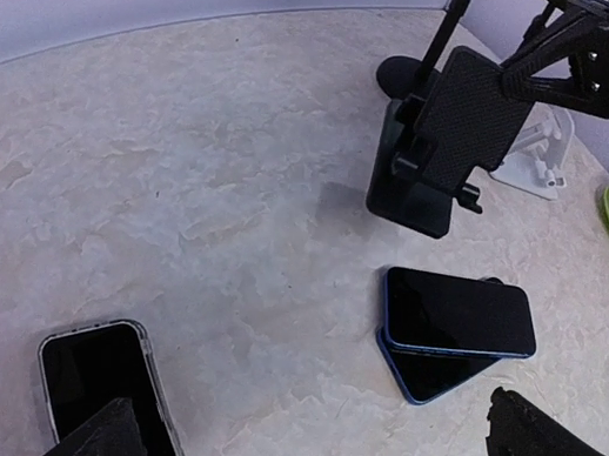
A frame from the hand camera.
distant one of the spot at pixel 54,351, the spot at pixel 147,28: the spot at pixel 147,28
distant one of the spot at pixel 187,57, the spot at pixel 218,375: the spot at pixel 187,57
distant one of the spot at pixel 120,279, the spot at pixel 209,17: the spot at pixel 209,17
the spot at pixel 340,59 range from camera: 51.8 cm
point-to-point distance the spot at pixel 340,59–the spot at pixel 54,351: 46.9 cm
